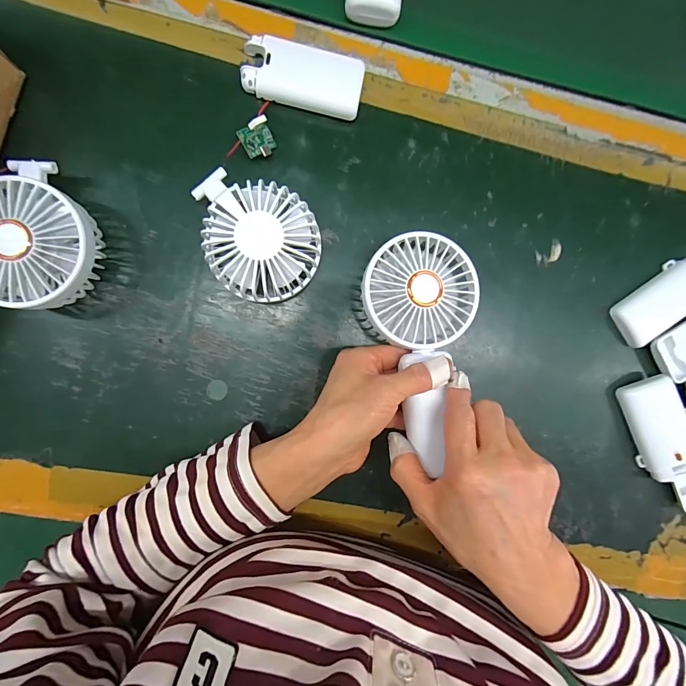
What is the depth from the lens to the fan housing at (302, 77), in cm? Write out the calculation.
Edge pixels: (242, 63), (361, 94)
True size across the view ≈ 9.7 cm
Size in the image = √((361 − 242)² + (94 − 63)²) = 123 px
Focal length ≈ 370 px
Depth = focal length × true size / size in the image = 370 × 9.7 / 123 = 29.2 cm
